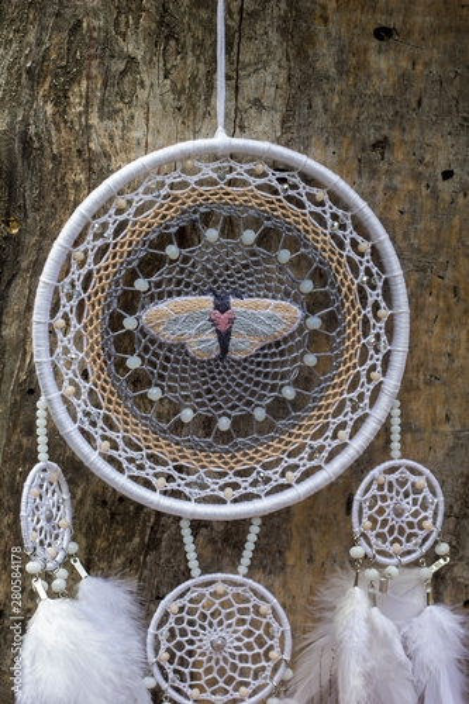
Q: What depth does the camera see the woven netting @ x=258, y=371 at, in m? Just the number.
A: 0.568
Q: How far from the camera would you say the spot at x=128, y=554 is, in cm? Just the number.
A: 57.6
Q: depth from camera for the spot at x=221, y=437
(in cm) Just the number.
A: 56.9
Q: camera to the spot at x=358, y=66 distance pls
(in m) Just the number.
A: 0.574
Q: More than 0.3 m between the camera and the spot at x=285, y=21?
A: yes
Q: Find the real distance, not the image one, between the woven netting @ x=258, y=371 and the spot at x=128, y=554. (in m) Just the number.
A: 0.131
